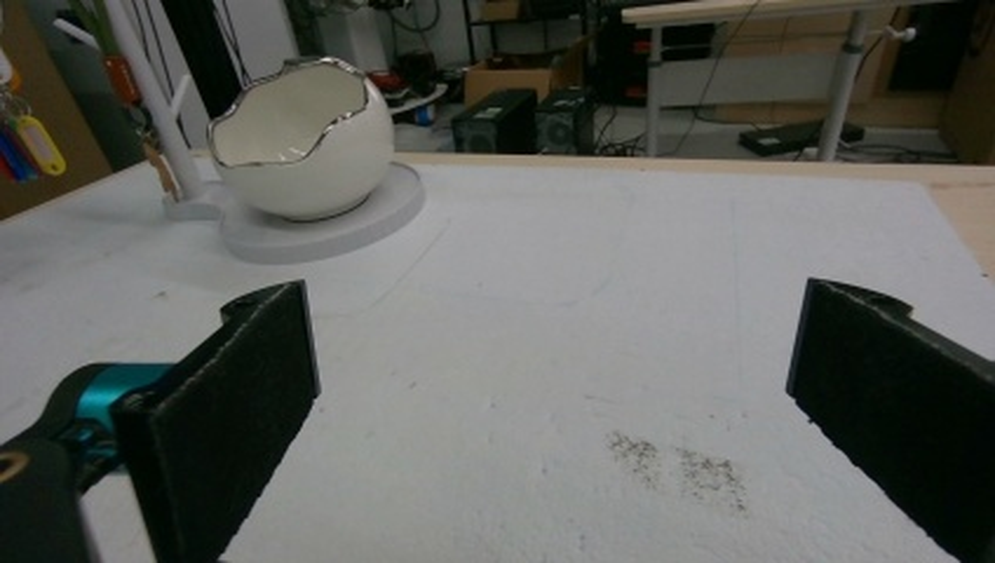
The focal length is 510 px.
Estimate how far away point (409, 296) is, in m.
0.32
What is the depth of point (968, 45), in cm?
186.7
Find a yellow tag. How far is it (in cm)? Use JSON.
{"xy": [29, 127], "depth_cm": 37.3}
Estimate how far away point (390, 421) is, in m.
0.23
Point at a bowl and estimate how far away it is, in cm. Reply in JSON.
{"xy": [301, 134], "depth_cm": 43.4}
